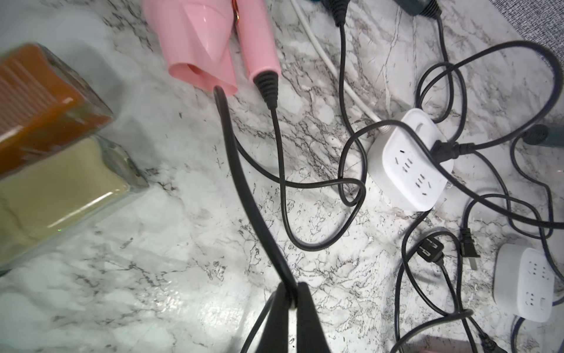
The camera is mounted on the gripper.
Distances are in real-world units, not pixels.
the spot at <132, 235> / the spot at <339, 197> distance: 199 mm
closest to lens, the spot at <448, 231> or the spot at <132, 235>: the spot at <132, 235>
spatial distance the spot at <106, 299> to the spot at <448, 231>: 392 mm
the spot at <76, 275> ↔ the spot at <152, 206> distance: 68 mm
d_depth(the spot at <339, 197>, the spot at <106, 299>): 71 mm
